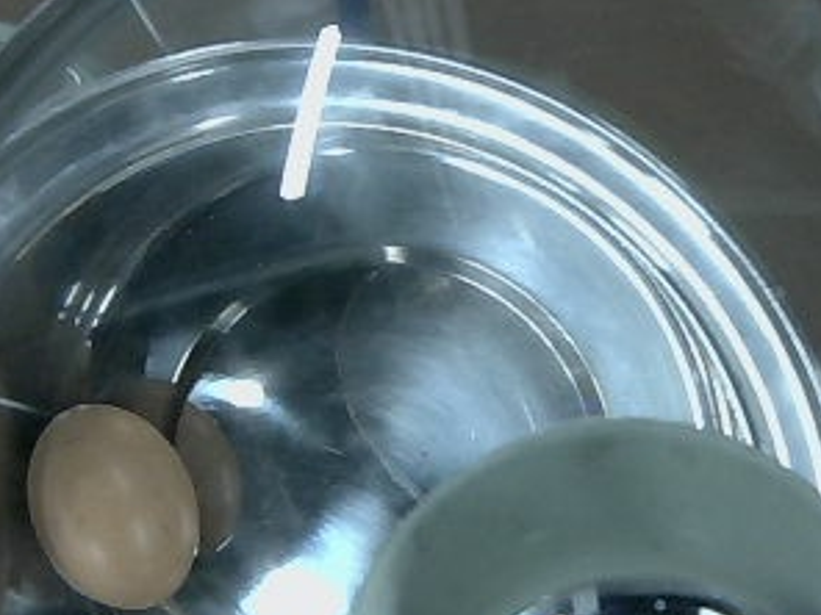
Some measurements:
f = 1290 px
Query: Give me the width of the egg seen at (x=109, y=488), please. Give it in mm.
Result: 39
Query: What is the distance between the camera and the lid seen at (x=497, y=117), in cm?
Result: 26.1
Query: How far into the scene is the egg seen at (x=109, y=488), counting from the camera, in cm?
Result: 31.5
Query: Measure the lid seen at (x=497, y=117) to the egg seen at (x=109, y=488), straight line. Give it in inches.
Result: 5.5
